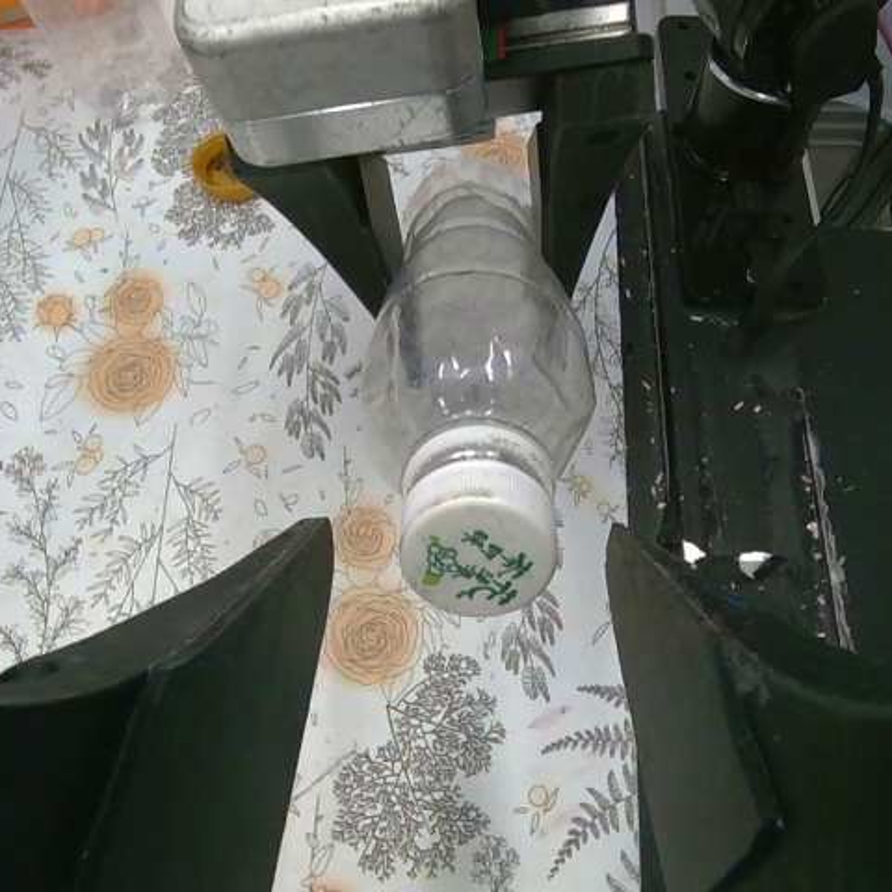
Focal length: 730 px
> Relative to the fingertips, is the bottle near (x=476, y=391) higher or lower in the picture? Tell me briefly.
In the picture, the bottle near (x=476, y=391) appears higher than the fingertips.
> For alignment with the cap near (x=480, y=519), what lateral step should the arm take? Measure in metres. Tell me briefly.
Roughly 0.002 meters to the right for the cap near (x=480, y=519).
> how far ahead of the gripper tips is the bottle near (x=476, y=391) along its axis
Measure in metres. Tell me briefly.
0.025 meters from the fingertips.
